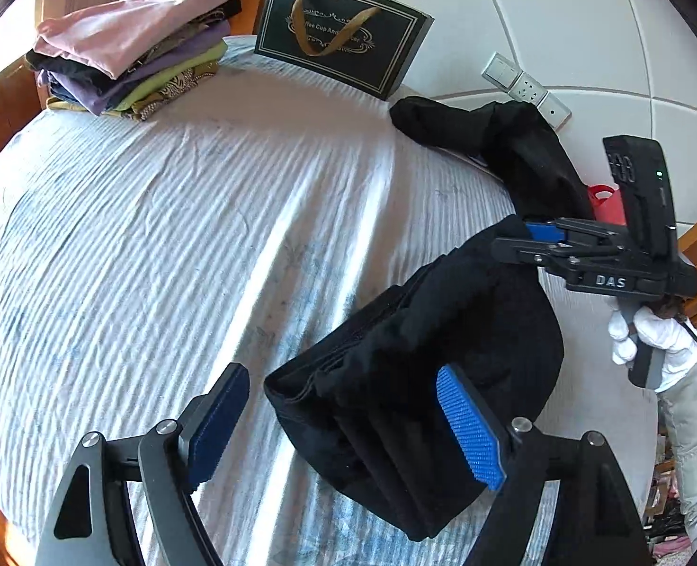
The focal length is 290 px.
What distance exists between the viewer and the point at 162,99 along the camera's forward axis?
0.25 metres

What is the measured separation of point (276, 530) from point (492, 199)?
45.0cm

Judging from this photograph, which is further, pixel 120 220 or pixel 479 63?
pixel 479 63

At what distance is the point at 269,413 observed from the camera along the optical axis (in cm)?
16.5

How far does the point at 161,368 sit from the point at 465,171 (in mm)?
438

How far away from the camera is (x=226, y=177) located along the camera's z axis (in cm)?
24.0

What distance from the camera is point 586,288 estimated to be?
0.13 meters

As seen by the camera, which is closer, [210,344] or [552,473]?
[552,473]

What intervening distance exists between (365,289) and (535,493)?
0.20 meters

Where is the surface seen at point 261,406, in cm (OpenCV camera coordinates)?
(-5.5, 7.8, 16.5)

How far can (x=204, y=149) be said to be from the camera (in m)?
0.25

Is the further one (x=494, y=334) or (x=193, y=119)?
(x=193, y=119)

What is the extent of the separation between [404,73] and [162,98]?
38.7 centimetres

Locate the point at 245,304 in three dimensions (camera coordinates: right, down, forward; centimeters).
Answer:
(-7.2, 1.5, 19.4)

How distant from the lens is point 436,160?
0.37m

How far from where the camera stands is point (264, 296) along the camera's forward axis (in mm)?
201

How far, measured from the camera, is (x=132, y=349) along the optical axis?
0.15 meters

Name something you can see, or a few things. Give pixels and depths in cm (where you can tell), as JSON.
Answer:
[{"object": "striped white bed", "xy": [155, 252], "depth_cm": 18.6}, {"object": "black garment", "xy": [416, 370], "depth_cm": 16.4}, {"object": "wall sockets", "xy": [530, 91], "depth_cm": 50.1}, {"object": "dark gift bag", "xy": [340, 49], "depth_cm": 36.1}, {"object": "red bag", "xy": [605, 205]}]
